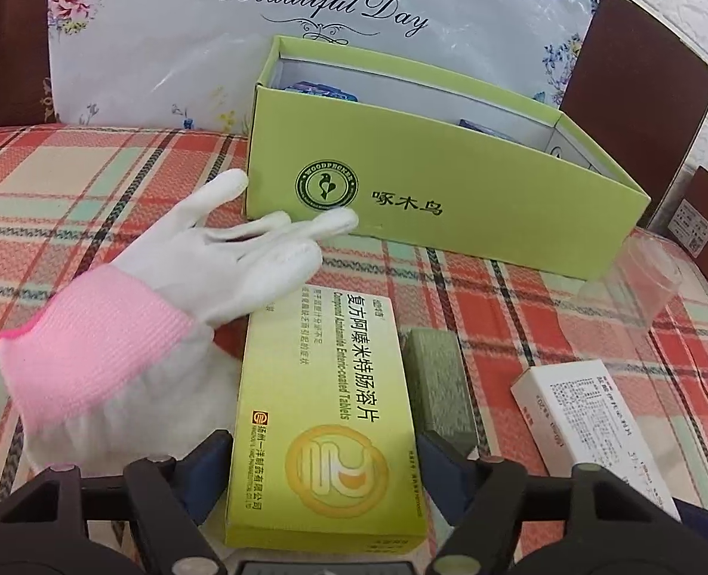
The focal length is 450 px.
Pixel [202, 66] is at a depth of 34 centimetres.
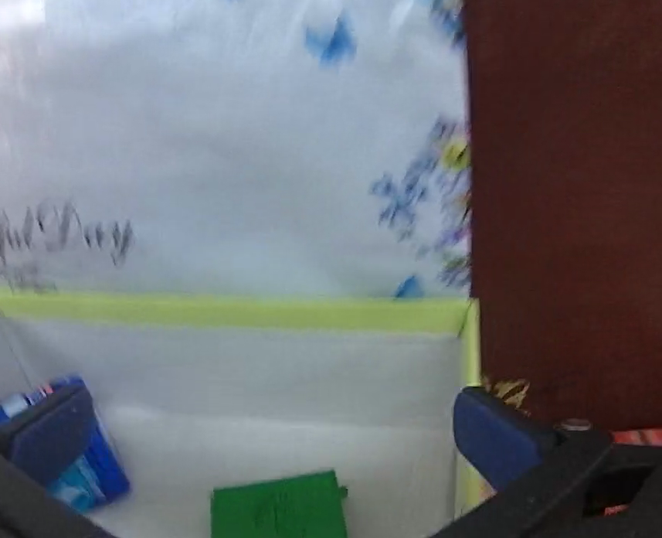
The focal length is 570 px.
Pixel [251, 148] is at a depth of 24 centimetres.
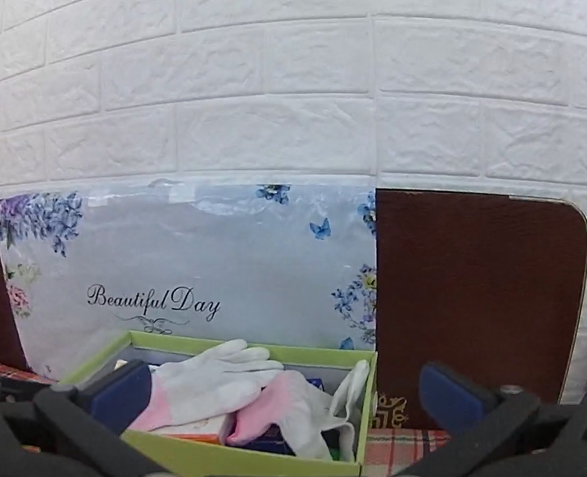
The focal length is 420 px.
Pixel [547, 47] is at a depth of 33 centimetres.
